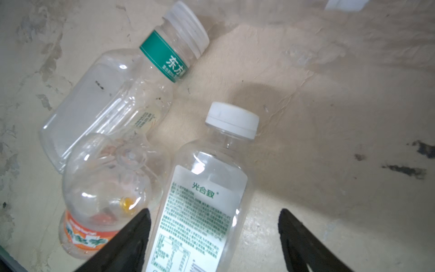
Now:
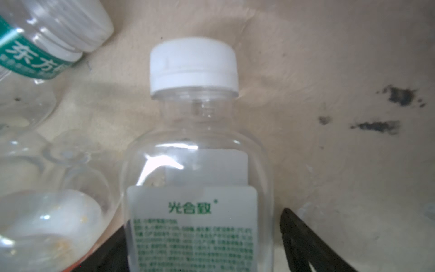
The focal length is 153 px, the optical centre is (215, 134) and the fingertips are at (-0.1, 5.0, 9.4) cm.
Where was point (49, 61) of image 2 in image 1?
[181, 67]
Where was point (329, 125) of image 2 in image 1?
[363, 161]
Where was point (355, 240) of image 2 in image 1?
[378, 260]
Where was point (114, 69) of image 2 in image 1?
[206, 95]
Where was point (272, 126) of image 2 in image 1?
[315, 154]
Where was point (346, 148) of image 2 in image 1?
[376, 182]
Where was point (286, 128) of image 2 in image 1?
[327, 157]
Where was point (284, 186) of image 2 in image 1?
[320, 201]
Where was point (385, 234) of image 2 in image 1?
[407, 262]
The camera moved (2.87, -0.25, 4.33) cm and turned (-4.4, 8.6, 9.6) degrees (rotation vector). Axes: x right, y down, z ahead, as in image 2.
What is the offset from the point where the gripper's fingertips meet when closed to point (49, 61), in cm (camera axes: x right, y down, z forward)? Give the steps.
Match in image 1: (181, 67)
Lens distortion: small
Without the rotation = (181, 67) rotated by (4.4, -8.6, -9.6) degrees = (141, 58)
Parallax in x = 141 - 49 = 92 px
Pixels from centre = 141 - 215 = -74 px
Depth = (focal length · move right - pixels from centre · move ahead) / parallax = (153 · 2.87 - (-74) · 4.33) / 92 = (439.11 - (-320.42)) / 92 = 759.53 / 92 = 8.3 cm
Right of the camera ≈ -9.1 cm
Down from the camera ≈ -3.7 cm
From the fingertips = (right, down, depth) - fingertips = (-9.1, -3.7, 8.3) - (-0.1, 5.0, 9.4) = (-9.0, -8.7, -1.1) cm
Between the fingers? no
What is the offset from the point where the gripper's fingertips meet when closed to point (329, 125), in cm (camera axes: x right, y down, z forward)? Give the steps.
Match in image 1: (363, 161)
Lens distortion: small
Without the rotation = (363, 161) rotated by (4.4, -8.6, -9.6) degrees = (325, 126)
Parallax in x = 325 - 329 = -4 px, too small to triangulate
Depth by eye ≈ 8.8 cm
Right of the camera = (x - centre x) · depth / focal length = (329 - 215) · 8.8 / 153 = 6.6 cm
Down from the camera = (y - centre y) · depth / focal length = (125 - 134) · 8.8 / 153 = -0.5 cm
From the fingertips = (right, down, depth) - fingertips = (6.6, -0.5, 8.8) - (-0.1, 5.0, 9.4) = (6.7, -5.5, -0.6) cm
Between the fingers? no
